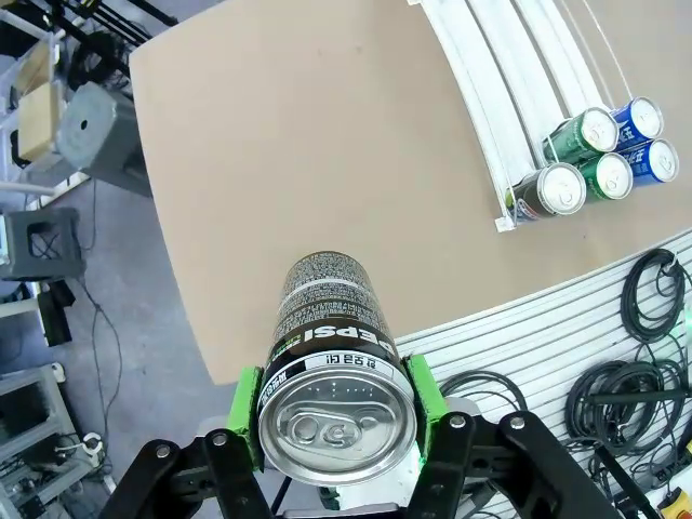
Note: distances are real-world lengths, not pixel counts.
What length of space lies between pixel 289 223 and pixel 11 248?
57.81 inches

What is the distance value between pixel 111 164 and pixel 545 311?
130.7 centimetres

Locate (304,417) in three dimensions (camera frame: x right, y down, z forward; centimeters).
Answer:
(-1.3, 5.1, 12.3)

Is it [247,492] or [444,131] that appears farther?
[444,131]

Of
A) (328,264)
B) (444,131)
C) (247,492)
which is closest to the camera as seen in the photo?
(247,492)

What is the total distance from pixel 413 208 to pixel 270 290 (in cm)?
23.0

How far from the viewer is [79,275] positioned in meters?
1.608

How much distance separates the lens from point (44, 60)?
136.9cm

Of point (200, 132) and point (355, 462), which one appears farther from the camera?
point (200, 132)

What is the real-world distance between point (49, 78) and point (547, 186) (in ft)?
6.913

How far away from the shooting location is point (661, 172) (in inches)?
13.29

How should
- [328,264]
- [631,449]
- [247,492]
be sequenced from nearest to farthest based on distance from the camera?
[247,492], [328,264], [631,449]

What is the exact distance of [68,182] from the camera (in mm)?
1564

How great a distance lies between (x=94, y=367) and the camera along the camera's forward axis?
5.341 feet

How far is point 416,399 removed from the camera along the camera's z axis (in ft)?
0.426

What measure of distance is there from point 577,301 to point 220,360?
0.630 m

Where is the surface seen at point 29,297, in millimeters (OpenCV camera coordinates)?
(-1714, 188, 1645)

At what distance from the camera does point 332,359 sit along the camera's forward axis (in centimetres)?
12.4

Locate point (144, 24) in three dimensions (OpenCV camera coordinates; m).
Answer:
(-0.964, -1.161, 1.471)

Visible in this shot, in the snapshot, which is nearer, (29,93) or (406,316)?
(406,316)

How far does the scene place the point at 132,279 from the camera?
61.58 inches

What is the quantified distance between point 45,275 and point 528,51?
6.106ft

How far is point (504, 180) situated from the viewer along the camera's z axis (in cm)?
49.1
